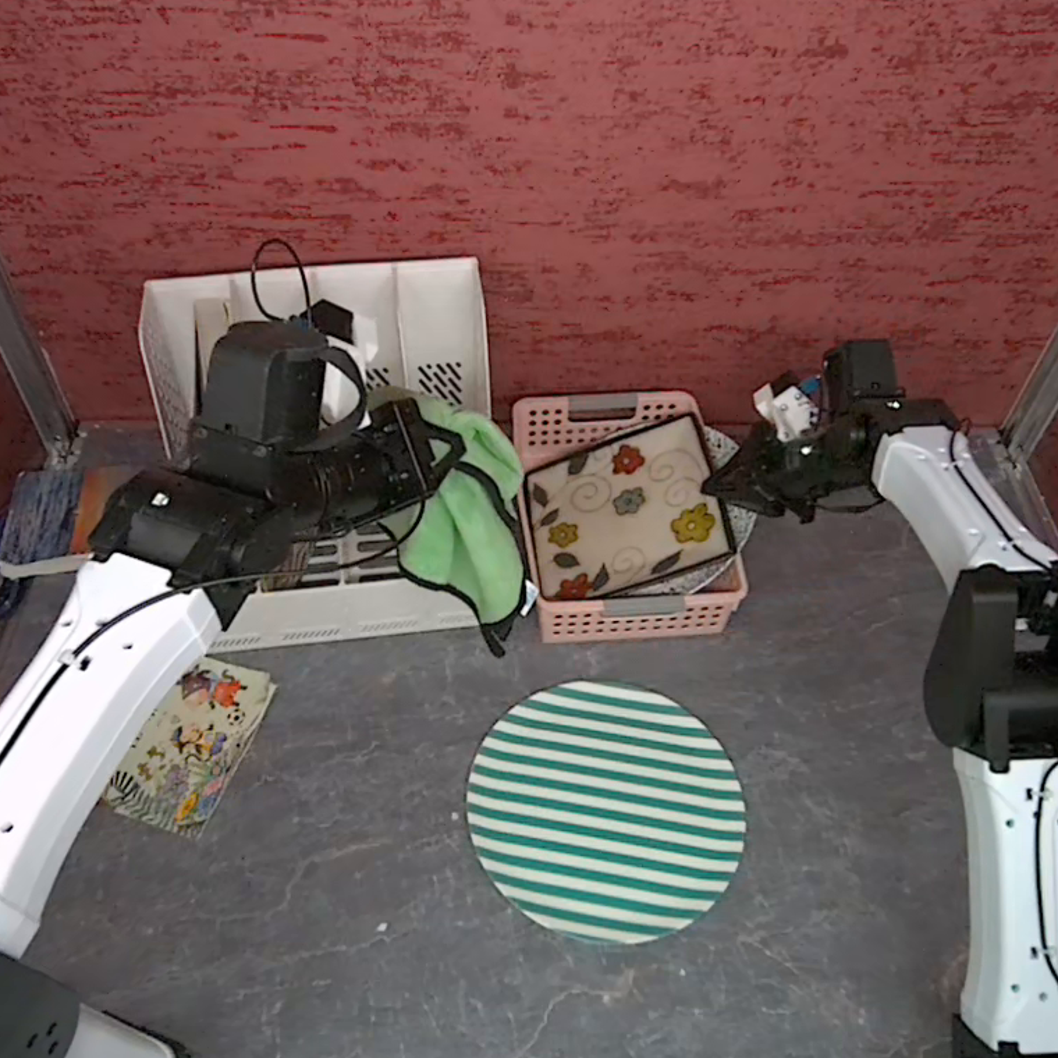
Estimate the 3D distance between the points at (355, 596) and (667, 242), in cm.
49.0
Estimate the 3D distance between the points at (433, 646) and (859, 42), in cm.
69.2
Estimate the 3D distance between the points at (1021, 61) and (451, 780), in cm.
83.8
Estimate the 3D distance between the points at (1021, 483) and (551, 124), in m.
0.743
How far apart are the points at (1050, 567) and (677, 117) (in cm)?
54.0
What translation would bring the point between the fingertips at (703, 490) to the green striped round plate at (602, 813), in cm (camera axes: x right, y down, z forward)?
-11.9, 30.0, -12.4
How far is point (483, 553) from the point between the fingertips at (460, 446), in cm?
8.5
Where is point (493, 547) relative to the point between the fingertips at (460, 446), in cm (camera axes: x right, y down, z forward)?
2.4, 7.6, 3.6
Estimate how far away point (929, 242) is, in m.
1.062
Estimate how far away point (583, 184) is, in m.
1.007
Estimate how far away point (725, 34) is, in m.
0.891
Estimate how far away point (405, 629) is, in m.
1.044
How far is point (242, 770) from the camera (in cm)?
95.1
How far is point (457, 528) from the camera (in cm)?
76.5
